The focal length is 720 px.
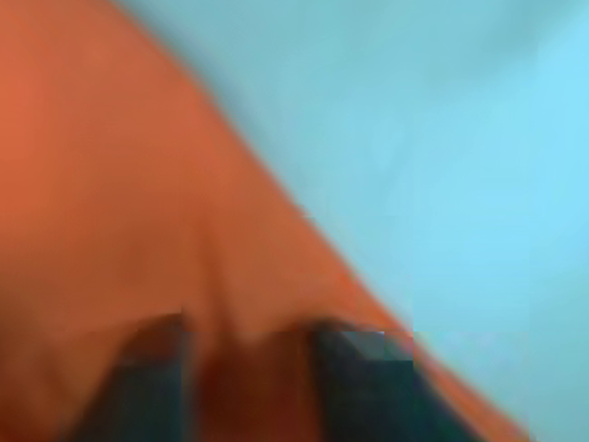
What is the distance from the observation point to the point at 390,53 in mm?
120

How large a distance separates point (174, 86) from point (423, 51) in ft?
0.14

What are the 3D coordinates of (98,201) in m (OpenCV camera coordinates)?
(-0.028, -0.003, 0.098)

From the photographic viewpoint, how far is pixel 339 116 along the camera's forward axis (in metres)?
0.11

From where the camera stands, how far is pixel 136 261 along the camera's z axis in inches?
3.93

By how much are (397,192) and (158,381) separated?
0.05 meters

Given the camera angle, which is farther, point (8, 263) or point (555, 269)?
point (555, 269)

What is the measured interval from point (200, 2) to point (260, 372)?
0.181ft

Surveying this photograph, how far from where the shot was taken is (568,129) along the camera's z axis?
0.423 ft

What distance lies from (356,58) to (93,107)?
4.3 centimetres

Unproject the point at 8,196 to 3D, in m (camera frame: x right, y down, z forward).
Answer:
(-0.039, -0.004, 0.094)

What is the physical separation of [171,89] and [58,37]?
0.02 metres

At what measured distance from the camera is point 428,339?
112 mm

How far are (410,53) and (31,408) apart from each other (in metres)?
0.08

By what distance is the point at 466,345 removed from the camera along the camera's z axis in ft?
0.38

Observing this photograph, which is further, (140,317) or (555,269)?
(555,269)

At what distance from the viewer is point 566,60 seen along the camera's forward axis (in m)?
0.13

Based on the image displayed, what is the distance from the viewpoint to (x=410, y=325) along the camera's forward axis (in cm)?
11.2

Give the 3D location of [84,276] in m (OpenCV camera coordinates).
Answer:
(-0.029, 0.008, 0.097)

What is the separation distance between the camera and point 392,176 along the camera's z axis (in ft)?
0.38
